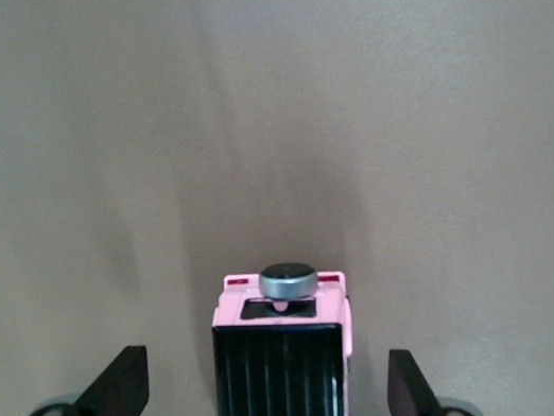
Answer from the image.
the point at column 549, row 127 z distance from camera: 16.7 centimeters
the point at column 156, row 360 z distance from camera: 19.4 centimeters
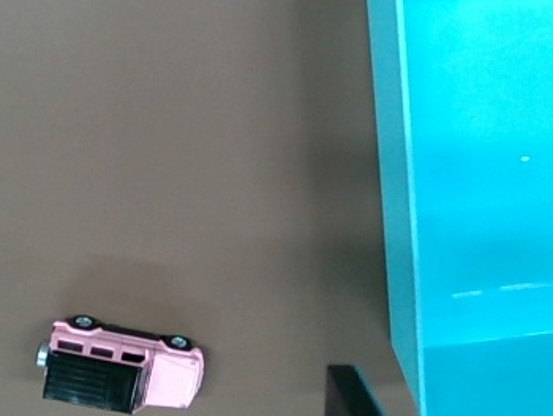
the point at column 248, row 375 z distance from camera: 53.3 centimeters
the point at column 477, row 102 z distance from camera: 48.2 centimeters
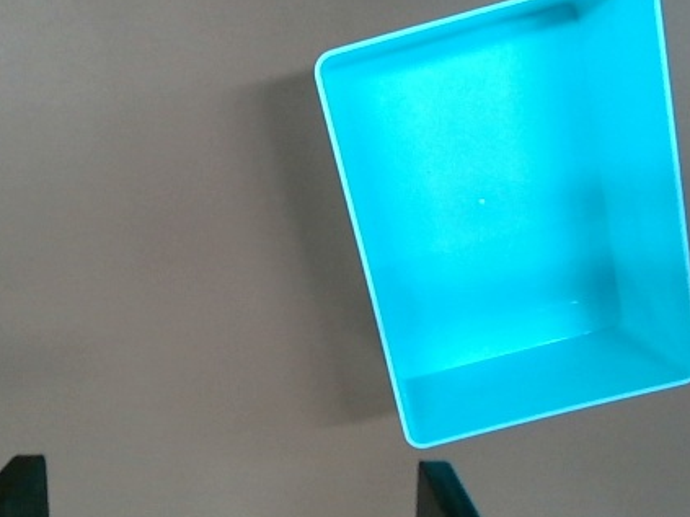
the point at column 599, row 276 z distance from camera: 60.5 centimeters
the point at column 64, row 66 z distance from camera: 50.9 centimeters
